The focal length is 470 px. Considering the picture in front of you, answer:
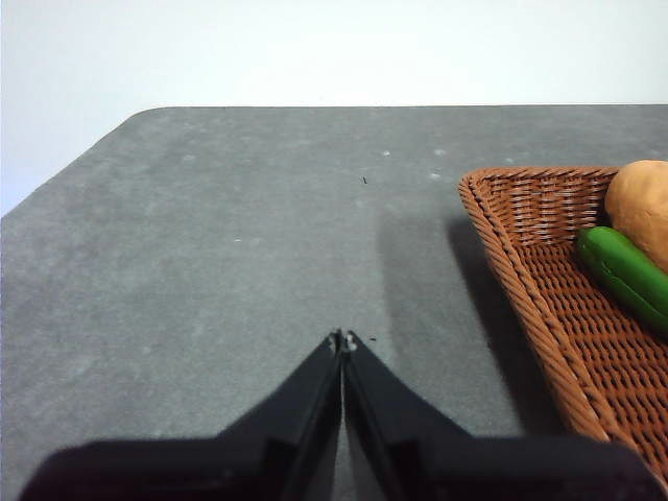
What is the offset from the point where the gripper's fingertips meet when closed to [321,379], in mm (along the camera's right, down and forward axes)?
(-5, -3, -23)

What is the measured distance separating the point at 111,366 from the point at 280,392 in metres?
0.23

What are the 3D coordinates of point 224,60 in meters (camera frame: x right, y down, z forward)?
(-0.172, -0.281, 0.700)

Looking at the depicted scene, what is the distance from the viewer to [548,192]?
0.38 meters

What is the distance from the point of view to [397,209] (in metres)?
0.45

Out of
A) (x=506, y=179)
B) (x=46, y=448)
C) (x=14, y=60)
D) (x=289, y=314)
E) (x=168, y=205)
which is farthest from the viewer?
(x=14, y=60)

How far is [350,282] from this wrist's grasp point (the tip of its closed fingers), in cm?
23.2

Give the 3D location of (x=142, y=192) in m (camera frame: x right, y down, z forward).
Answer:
(-0.204, -0.060, 0.487)

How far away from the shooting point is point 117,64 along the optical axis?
2.283 feet

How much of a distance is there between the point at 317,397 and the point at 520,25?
746mm

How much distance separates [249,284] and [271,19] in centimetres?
47.8

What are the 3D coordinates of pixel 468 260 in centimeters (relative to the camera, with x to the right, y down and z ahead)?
(10.1, 0.7, 37.9)

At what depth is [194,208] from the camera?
1.500 feet

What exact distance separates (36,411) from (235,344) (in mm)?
110

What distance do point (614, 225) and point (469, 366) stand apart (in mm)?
163

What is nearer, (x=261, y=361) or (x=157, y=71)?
(x=261, y=361)

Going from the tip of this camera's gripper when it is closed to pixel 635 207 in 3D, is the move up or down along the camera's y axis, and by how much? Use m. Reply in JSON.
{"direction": "up", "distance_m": 0.060}

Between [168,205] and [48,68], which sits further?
[48,68]

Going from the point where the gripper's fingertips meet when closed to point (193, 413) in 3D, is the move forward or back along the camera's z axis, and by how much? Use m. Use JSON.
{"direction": "forward", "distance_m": 0.132}

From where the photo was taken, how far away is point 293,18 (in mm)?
673

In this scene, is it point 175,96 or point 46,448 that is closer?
point 46,448

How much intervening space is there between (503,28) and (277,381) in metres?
0.64

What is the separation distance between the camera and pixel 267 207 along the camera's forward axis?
459 millimetres

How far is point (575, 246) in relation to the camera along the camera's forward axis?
0.37m

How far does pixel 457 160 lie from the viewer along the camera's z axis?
0.56 m

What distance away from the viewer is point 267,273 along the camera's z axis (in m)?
0.36

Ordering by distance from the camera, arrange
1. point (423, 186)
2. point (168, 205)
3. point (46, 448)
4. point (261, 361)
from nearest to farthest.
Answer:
point (46, 448) → point (261, 361) → point (168, 205) → point (423, 186)
